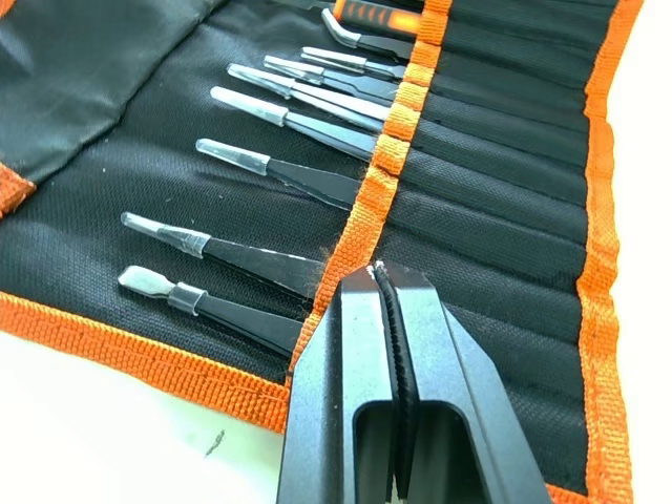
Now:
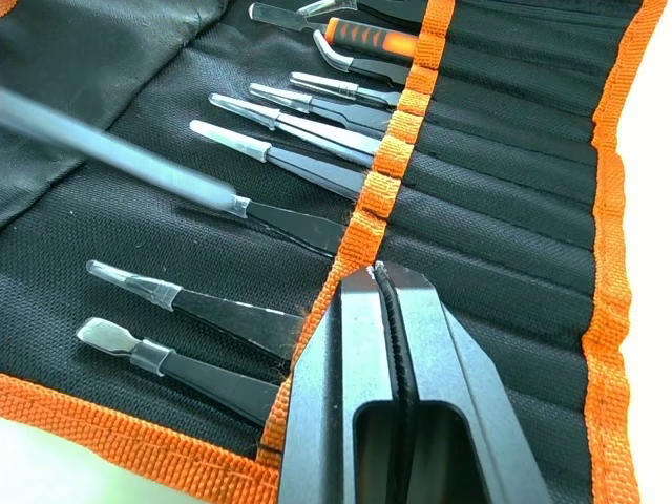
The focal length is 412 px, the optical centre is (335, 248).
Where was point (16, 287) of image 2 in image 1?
[57, 235]
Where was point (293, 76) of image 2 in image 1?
[304, 51]
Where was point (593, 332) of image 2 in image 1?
[586, 276]
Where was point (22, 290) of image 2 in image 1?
[63, 238]
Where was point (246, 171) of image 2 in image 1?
[265, 134]
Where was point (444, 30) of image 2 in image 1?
[446, 9]
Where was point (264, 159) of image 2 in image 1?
[281, 123]
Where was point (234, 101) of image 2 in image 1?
[251, 71]
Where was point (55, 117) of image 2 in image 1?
[81, 85]
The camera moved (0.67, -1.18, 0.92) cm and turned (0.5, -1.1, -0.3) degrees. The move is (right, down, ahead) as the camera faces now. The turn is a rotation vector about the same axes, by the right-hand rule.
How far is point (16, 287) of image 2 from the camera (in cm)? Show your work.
Same point in image 1: (57, 235)
Lens distortion: small
With the camera's turn undone = (57, 235) rotated by (-0.5, 1.1, 0.3) degrees = (68, 237)
Shift in x = 68 - 16 = 52 px
Pixels from centre = 68 - 335 = -267 px
Depth = (focal length * move right - pixels from centre * move ahead) / shift = (412 * 0.67 - (-267) * 0.92) / 52 = (276.04 - (-245.64)) / 52 = 521.68 / 52 = 10.0 cm
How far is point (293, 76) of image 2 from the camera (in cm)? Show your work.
Same point in image 1: (304, 51)
Lens distortion: small
With the camera's turn undone = (304, 51) rotated by (-0.5, 1.1, 0.3) degrees = (313, 56)
Shift in x = 313 - 293 = 20 px
Pixels from centre = 313 - 335 = -22 px
Depth = (focal length * move right - pixels from centre * move ahead) / shift = (412 * 0.67 - (-22) * 0.92) / 20 = (276.04 - (-20.24)) / 20 = 296.28 / 20 = 14.8 cm
